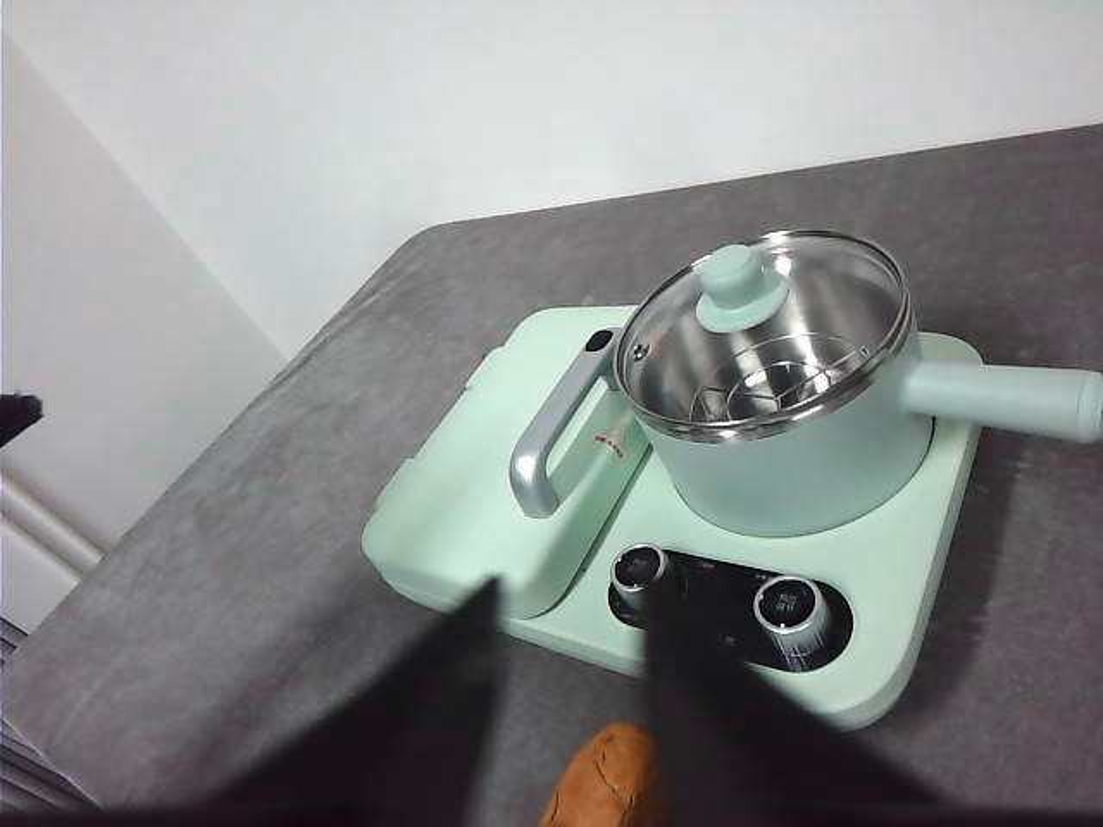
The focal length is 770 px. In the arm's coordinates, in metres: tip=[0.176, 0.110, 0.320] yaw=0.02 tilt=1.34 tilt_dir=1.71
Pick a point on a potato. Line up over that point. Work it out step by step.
Potato: pixel (607, 781)
Where the gripper would land: below the image
Offset right in the image ≈ -0.104 m
Offset up in the image ≈ 0.118 m
Image right, in the arm's axes = (cos(yaw), sin(yaw)) = (cos(0.02), sin(0.02)) = (1.000, 0.020)
Image up, in the arm's axes = (-sin(yaw), cos(yaw)) = (-0.020, 1.000)
Move = offset right * image right + offset up * image up = -0.104 * (1.000, 0.020) + 0.118 * (-0.020, 1.000) = (-0.106, 0.116) m
Goal = tip + move = (0.176, 0.110) + (-0.106, 0.116) = (0.070, 0.226) m
Length of the move = sqrt((-0.106)^2 + 0.116^2) = 0.157 m
Lined up before the move (within 0.02 m)? 0.157 >= 0.02, so no
